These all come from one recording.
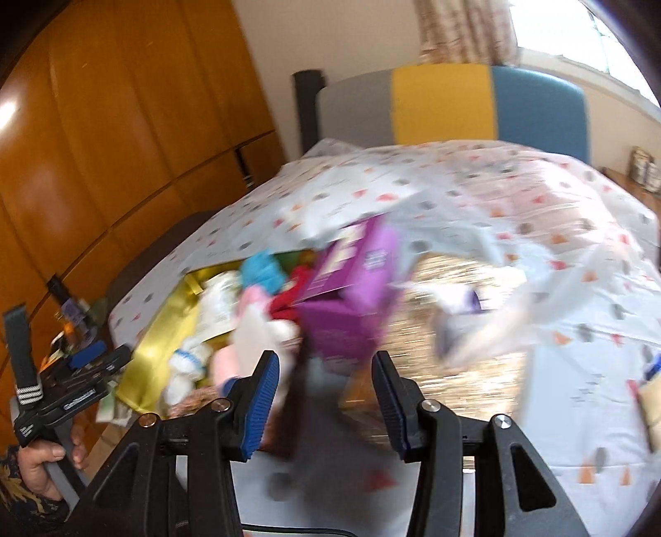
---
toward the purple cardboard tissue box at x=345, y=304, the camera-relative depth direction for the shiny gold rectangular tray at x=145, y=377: closer
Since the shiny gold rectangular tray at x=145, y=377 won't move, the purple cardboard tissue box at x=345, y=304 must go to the left in the image to meet it.
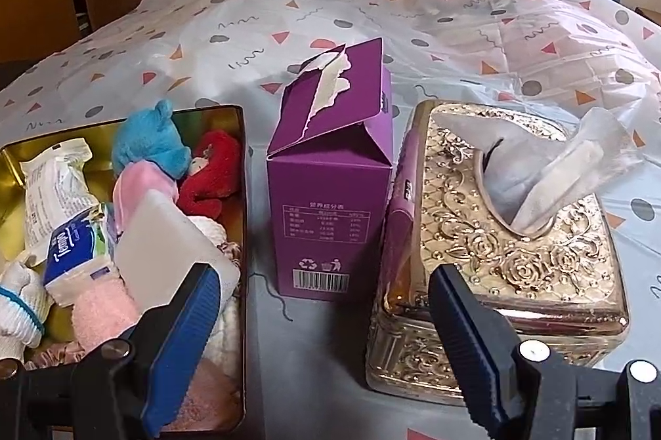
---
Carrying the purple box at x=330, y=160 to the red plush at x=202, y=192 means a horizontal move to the left in the frame.
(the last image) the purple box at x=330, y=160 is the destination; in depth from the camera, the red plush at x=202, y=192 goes closer
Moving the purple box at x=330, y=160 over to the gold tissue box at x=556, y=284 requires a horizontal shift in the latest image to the right.
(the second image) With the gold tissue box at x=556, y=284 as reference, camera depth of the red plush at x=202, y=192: farther.
